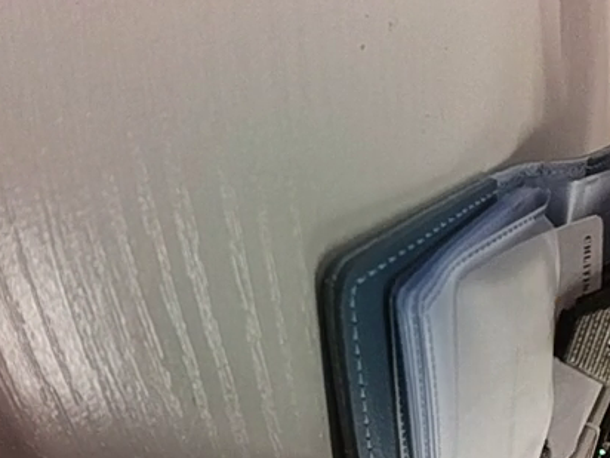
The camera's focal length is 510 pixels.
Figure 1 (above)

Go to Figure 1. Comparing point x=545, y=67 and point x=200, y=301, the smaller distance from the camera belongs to point x=200, y=301.
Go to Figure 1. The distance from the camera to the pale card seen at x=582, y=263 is 11.9 cm.
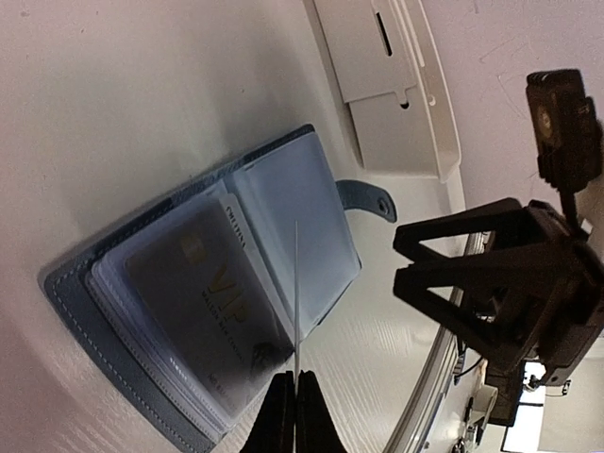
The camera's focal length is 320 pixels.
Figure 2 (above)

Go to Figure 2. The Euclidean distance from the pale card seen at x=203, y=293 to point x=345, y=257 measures 10.2 cm.
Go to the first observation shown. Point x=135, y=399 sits 5.3 cm from the camera.
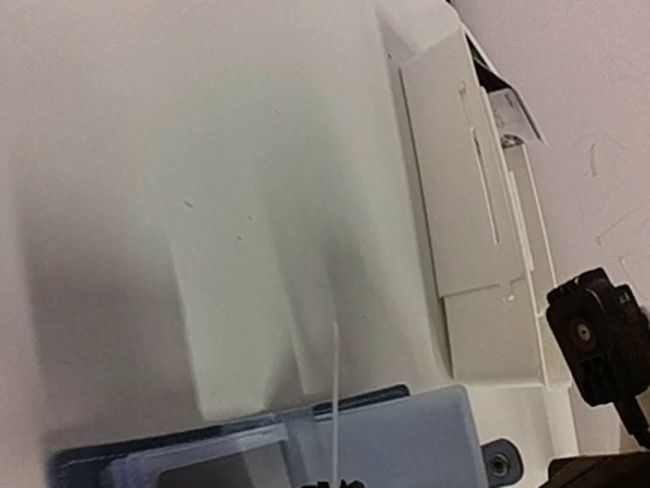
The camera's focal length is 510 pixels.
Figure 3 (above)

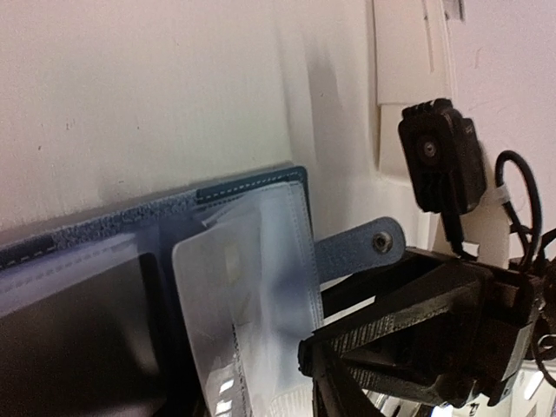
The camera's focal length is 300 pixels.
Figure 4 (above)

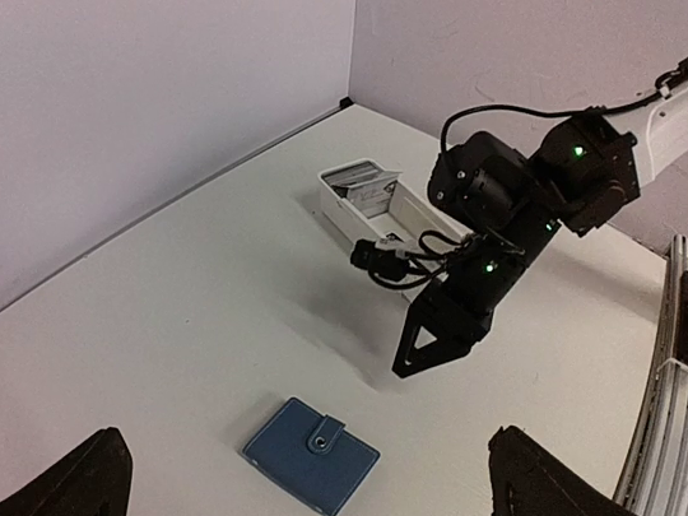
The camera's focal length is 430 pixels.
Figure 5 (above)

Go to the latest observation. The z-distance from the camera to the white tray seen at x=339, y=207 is 57.8 cm.
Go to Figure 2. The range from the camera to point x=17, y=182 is 7.7 cm.
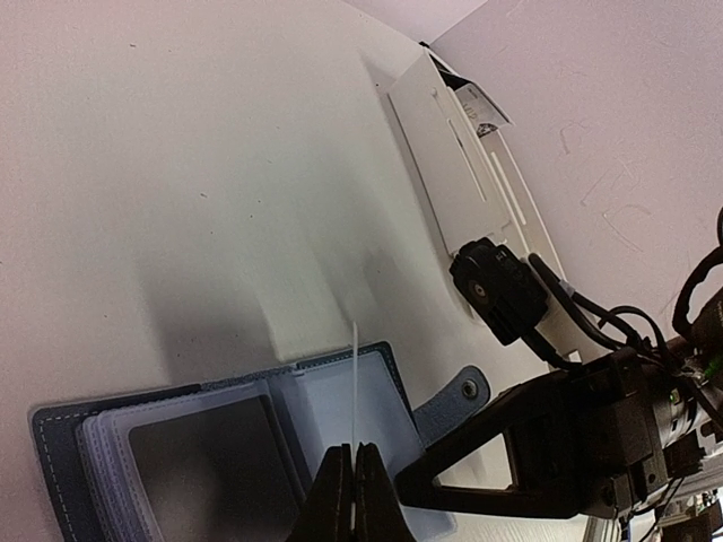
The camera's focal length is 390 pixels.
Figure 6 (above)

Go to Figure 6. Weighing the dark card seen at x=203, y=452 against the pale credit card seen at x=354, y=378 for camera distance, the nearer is the dark card.
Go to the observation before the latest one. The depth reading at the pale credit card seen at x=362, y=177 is 60.9 cm.
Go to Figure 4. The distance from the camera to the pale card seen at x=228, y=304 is 8.6 cm.
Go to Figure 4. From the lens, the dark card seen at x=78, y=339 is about 5.6 cm away.
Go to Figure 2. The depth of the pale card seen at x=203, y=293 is 11.7 cm.
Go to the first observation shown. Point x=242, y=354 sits 6.4 cm from the camera.
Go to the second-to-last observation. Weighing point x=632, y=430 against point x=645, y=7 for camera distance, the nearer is point x=632, y=430.
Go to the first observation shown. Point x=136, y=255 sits 5.1 cm from the camera.
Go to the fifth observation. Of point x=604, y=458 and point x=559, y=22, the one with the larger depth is point x=559, y=22.
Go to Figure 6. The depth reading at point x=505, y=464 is 23.5 cm.
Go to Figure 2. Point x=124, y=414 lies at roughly 9.7 cm from the camera.
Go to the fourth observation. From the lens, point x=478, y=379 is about 9.5 cm away.
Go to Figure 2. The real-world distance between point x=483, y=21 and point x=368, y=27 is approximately 42.8 cm.
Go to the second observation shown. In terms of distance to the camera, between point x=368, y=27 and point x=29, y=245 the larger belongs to point x=368, y=27.
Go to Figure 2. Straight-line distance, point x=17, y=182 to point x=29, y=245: 2.1 cm.
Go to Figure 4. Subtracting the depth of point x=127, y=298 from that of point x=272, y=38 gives 3.9 cm.
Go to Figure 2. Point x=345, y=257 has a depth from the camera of 19.5 cm.
